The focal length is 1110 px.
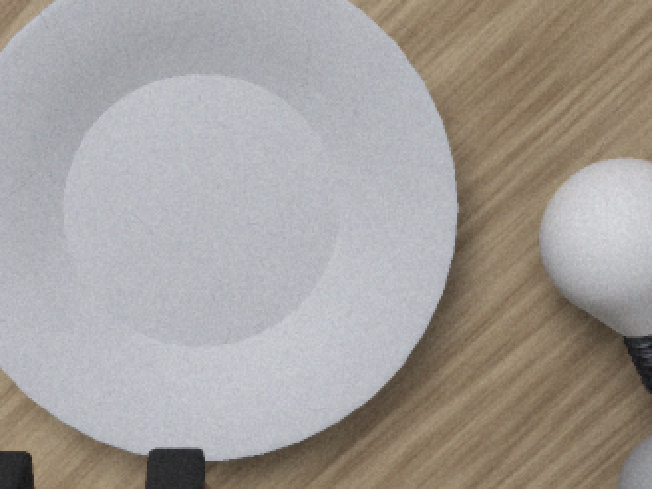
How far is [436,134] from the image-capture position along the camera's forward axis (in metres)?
0.39

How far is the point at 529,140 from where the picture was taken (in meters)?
0.41

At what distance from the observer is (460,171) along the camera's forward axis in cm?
41.3

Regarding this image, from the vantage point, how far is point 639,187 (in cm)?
37.5

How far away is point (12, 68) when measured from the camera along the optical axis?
0.36 meters

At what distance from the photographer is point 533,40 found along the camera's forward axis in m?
0.41

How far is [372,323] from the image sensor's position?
40.5cm
